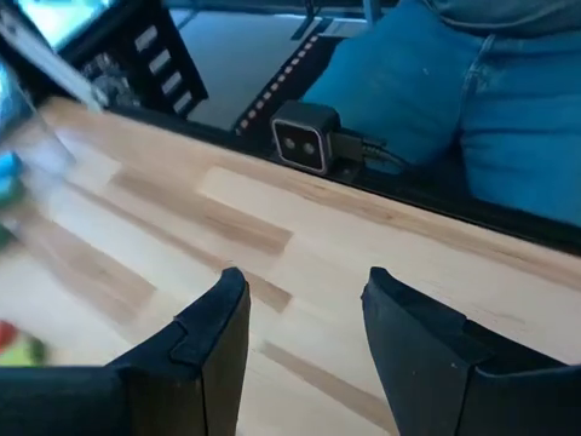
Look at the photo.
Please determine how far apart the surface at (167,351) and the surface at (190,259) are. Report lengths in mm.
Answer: 251 mm
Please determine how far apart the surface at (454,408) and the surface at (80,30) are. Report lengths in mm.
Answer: 669 mm
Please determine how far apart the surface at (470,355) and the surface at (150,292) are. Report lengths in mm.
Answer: 273 mm
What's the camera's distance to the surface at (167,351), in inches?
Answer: 2.4 in
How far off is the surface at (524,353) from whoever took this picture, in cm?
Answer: 6.3 cm
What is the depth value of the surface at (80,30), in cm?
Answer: 55.6 cm
